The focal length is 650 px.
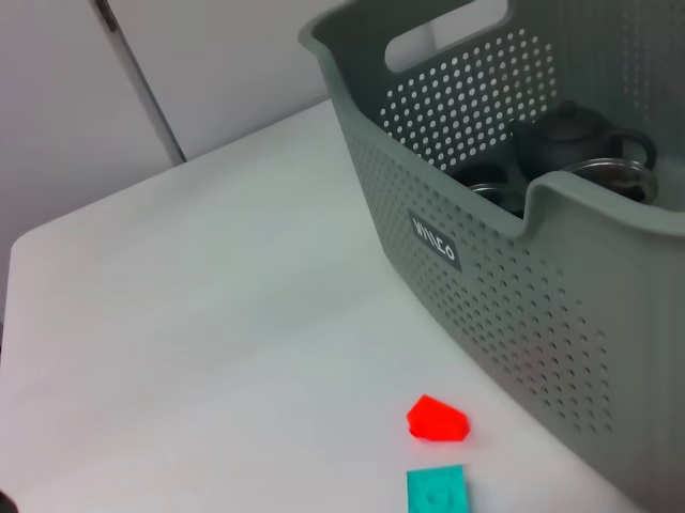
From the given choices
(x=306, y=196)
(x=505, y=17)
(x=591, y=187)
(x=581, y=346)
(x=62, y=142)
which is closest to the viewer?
(x=591, y=187)

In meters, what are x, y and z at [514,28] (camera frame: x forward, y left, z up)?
(0.540, -0.137, 0.192)

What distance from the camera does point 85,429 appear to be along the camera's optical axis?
1.589 ft

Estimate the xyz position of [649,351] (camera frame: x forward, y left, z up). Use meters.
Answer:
(0.240, -0.110, -0.033)

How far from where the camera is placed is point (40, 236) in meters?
0.760

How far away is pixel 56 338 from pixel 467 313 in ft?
1.292

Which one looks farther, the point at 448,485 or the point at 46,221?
the point at 46,221

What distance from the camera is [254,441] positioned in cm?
42.5

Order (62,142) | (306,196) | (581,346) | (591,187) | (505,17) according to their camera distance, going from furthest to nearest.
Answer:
(62,142) > (306,196) > (505,17) > (581,346) > (591,187)

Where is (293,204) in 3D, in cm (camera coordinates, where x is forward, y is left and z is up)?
(64.8, 5.5, 5.6)

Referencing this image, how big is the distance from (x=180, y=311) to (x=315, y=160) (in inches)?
9.33

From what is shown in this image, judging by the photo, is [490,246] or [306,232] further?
[306,232]

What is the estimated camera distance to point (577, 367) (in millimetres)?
295

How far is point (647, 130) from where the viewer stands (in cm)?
55.3

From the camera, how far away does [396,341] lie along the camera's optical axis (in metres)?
0.458

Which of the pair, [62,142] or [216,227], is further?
[62,142]

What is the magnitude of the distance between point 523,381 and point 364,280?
0.627 feet

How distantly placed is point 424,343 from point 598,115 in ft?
0.826

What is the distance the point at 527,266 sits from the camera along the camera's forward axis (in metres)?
0.286

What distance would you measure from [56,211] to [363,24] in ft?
1.697

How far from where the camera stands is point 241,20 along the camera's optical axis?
757 mm

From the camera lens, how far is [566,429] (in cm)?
34.0

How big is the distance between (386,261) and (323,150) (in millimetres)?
234
